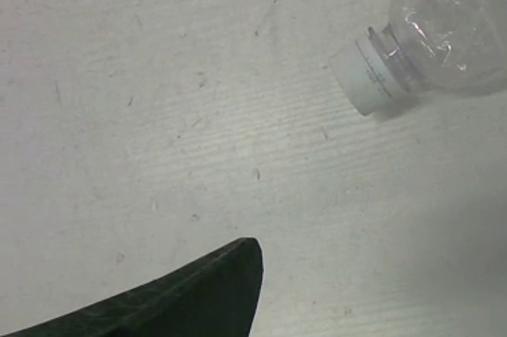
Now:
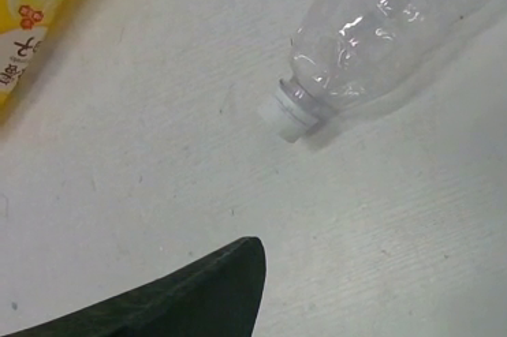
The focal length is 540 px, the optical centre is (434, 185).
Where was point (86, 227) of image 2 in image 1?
[45, 150]
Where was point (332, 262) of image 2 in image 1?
[382, 264]
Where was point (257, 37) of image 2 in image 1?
out of view
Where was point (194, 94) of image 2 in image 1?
out of view
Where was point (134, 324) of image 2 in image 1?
on the gripper
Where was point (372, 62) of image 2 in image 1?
[502, 38]
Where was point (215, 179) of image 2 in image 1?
[238, 126]
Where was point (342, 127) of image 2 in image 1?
[422, 97]
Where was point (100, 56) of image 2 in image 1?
out of view
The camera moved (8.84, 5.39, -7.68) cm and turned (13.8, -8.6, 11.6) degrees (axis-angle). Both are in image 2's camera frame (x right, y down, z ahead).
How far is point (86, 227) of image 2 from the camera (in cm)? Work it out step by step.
Same point in image 1: (45, 150)
Lens distortion: too large to triangulate
Estimated depth ~ 35.3 cm
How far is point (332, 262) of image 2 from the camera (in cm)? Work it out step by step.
Same point in image 1: (382, 264)
Lens distortion: small
Without the rotation = (382, 264) rotated by (-13.8, 8.6, -11.6) degrees = (494, 405)
Shift in x = 494 - 332 = 162 px
Pixels from centre = 494 - 434 = 60 px
Depth = (focal length * move right - pixels from centre * move ahead) / shift = (540 * 8.84 - 60 * (-7.68)) / 162 = (4773.6 - (-460.8)) / 162 = 5234.4 / 162 = 32.3 cm
